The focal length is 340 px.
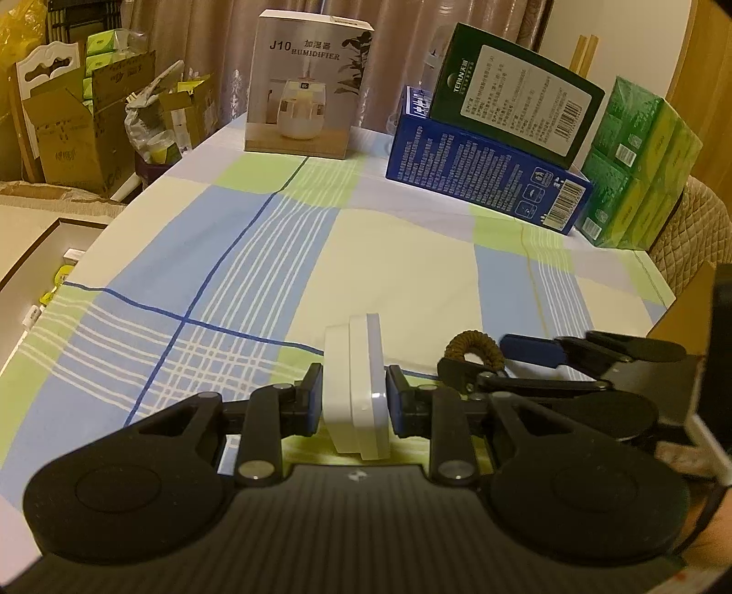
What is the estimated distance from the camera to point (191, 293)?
229 mm

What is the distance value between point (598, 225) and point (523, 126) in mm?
211

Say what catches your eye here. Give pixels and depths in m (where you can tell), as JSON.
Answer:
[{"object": "brown cardboard box", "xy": [686, 311]}, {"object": "green stacked packs", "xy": [641, 165]}, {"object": "white humidifier box", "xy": [307, 92], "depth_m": 0.354}, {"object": "long blue box", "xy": [485, 178], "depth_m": 0.394}, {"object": "dark green box", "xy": [517, 92], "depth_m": 0.313}]

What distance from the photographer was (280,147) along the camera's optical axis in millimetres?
402

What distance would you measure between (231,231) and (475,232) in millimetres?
258

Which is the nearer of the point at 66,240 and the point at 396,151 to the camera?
the point at 396,151

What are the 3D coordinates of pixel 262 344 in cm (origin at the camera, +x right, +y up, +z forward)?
(-6.1, -3.5, 21.4)

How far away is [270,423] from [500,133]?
403 mm

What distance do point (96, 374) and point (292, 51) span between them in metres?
0.368

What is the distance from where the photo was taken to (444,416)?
8.5 cm

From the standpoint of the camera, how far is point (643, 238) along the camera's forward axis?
46.8cm

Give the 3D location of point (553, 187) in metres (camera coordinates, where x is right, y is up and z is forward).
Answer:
(0.259, 0.136, 0.383)

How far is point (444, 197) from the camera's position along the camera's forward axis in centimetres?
41.2

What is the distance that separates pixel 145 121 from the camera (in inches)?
28.95

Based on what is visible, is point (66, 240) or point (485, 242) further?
point (66, 240)

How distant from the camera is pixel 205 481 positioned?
2.08 inches

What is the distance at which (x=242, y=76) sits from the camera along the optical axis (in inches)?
46.33

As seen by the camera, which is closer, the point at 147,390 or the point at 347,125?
the point at 147,390
